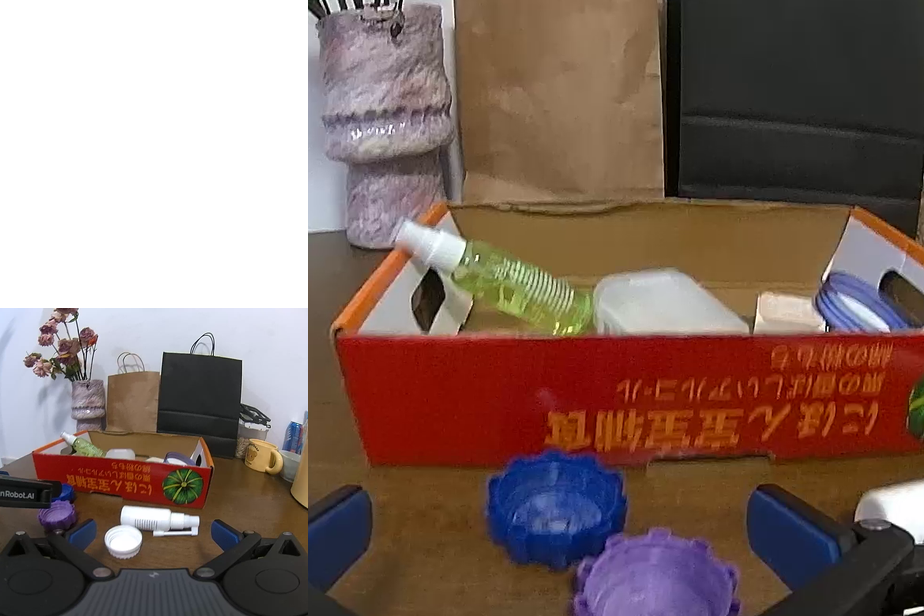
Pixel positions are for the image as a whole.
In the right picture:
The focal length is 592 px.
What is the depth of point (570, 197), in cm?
57.1
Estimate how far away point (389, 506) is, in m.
0.246
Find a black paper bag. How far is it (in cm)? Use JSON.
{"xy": [798, 70], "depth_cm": 46.9}
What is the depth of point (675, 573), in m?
0.186
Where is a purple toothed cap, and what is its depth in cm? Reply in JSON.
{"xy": [652, 599], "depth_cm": 17.8}
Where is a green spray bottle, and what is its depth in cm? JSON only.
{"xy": [514, 283], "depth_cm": 33.9}
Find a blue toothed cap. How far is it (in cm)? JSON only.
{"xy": [555, 516], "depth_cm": 21.9}
